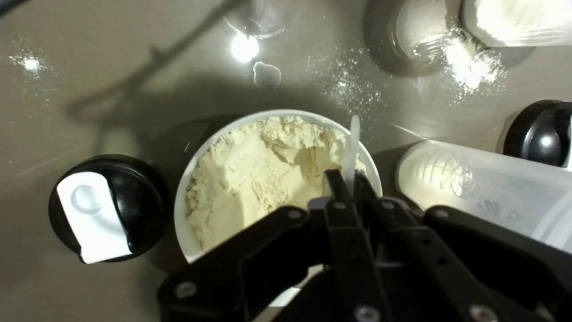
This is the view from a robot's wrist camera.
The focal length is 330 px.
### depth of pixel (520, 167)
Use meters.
0.22m

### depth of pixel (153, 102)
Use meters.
0.28m

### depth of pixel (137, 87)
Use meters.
0.28m

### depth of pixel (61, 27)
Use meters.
0.26m

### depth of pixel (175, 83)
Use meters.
0.28m

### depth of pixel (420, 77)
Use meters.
0.32m

